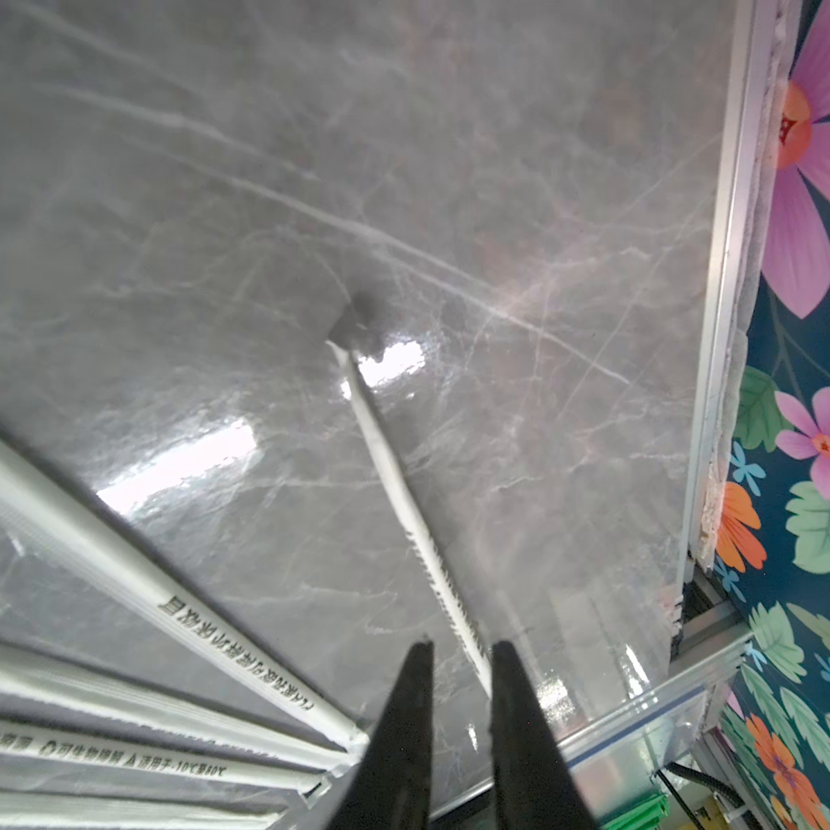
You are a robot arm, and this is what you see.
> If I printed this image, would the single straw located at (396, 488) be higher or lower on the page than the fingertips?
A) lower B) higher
B) higher
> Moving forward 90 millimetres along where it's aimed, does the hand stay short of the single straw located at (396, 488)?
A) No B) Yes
A) No
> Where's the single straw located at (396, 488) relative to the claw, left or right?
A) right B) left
B) left
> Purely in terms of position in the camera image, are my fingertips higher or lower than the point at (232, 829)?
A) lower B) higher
B) higher
